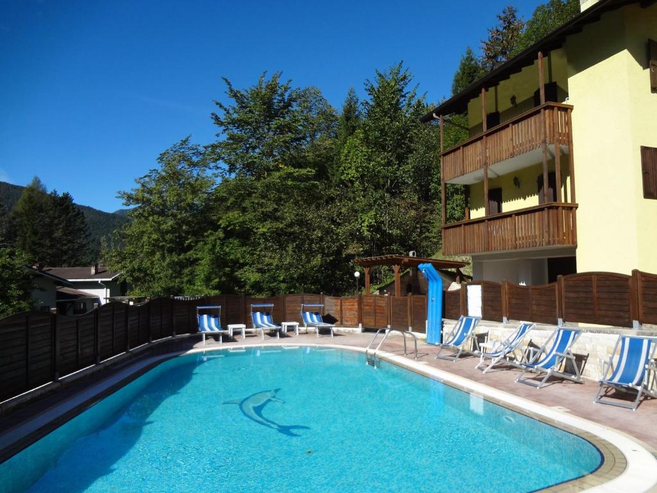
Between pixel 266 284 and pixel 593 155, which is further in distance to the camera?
pixel 266 284

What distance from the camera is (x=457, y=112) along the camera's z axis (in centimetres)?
1814

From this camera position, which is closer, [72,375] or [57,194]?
[72,375]

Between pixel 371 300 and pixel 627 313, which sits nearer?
pixel 627 313

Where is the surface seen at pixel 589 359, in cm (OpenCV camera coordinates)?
(548, 237, 904)

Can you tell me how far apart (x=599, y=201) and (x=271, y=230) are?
18254 millimetres

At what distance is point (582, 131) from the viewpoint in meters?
12.1

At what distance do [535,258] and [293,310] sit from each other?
10590 mm

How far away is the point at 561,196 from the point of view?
40.0 feet

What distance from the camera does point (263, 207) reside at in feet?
90.9

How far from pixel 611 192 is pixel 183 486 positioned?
11777mm

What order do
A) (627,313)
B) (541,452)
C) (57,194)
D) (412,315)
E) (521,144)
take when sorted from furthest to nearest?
(57,194), (412,315), (521,144), (627,313), (541,452)

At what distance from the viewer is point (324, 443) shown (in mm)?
6660

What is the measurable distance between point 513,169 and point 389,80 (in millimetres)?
21462

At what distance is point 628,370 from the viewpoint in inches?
286

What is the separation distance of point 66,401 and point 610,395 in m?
9.98

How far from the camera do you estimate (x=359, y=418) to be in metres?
7.88

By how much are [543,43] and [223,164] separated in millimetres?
22728

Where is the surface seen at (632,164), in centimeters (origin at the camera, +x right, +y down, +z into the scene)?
(764, -205, 1080)

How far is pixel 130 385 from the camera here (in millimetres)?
10227

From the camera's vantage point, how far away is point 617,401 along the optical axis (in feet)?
24.0

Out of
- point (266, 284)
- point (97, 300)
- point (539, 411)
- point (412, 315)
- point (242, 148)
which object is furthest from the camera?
point (97, 300)

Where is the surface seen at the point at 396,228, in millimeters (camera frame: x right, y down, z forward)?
(4569, -1223, 28750)
